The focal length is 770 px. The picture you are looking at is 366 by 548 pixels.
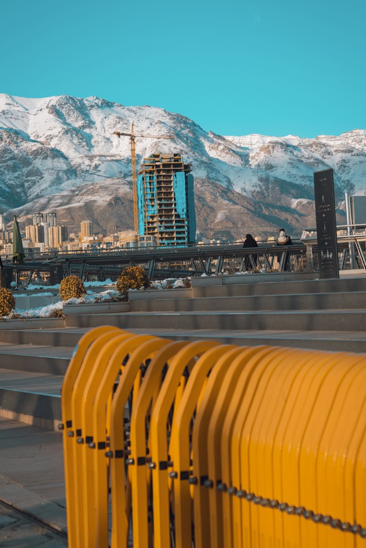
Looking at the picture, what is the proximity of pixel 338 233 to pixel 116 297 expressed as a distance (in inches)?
471

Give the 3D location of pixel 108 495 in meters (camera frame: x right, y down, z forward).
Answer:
(-0.35, 1.04, 3.56)

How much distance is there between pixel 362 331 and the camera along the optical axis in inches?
347

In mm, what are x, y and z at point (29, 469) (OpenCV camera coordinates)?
(-1276, 1620, 6304)

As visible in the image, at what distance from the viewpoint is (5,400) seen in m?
8.91

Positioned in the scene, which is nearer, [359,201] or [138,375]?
[138,375]

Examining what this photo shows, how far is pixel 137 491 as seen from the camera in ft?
10.2

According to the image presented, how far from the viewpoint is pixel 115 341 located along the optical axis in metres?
3.68

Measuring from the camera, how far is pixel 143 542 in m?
3.13

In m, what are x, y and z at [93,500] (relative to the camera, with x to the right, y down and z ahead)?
(-0.42, 1.06, 3.55)

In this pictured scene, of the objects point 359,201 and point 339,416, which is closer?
point 339,416

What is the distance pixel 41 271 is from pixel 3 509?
84.4ft

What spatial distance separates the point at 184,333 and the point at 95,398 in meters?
6.85

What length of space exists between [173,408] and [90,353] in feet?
2.17

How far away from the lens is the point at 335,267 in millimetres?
12839

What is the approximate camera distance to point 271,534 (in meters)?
2.46

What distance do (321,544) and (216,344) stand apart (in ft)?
3.64

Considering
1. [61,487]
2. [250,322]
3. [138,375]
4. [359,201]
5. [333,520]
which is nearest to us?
[333,520]

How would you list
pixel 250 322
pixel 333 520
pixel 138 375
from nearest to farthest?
1. pixel 333 520
2. pixel 138 375
3. pixel 250 322

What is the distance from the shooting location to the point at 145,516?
3129 mm

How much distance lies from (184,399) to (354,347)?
4775 mm

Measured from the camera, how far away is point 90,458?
3.56 meters

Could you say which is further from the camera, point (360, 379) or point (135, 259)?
point (135, 259)
